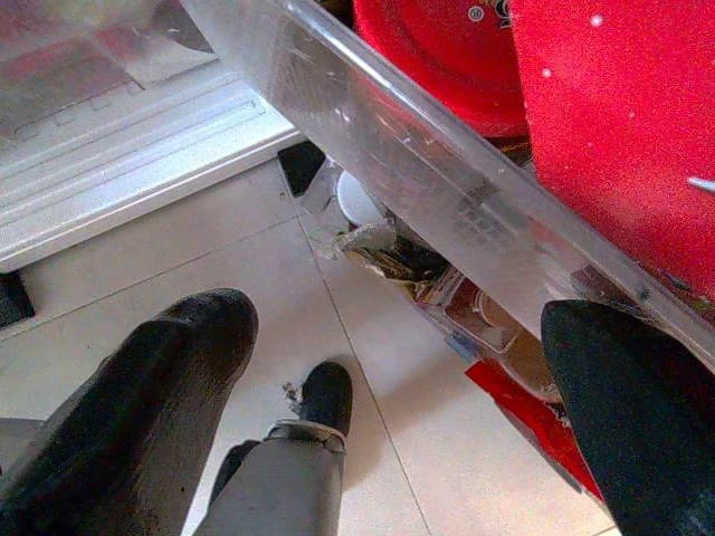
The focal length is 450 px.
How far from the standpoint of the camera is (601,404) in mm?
79

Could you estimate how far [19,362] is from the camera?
2.112 ft

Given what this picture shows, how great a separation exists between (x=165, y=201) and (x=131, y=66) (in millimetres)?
164

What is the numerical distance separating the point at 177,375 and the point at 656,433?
0.231ft

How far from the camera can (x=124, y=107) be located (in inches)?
21.48

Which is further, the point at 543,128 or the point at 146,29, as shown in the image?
the point at 146,29

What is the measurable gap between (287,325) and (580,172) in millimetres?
590

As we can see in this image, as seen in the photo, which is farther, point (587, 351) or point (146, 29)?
point (146, 29)

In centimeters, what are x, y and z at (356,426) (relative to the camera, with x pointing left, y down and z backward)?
(0.1, 22.9, -63.1)

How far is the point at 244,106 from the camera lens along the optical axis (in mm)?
569

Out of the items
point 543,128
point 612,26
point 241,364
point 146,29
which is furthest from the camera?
point 146,29

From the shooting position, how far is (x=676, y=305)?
3.02 inches

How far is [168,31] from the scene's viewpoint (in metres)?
0.489

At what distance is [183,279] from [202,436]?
1.996 ft

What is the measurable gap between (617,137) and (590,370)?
0.134 ft

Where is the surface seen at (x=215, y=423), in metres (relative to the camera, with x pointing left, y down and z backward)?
(0.029, 0.033, -0.091)

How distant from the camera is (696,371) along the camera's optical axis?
2.66 inches

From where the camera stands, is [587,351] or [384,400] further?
[384,400]

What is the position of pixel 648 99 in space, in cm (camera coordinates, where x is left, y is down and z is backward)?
(-4.1, -2.3, -6.4)

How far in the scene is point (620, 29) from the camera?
0.199 feet

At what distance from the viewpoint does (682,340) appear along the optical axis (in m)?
0.076

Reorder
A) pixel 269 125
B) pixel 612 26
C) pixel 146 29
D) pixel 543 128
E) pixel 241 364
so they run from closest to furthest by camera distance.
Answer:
pixel 612 26 < pixel 543 128 < pixel 241 364 < pixel 146 29 < pixel 269 125

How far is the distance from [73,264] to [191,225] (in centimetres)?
18.1
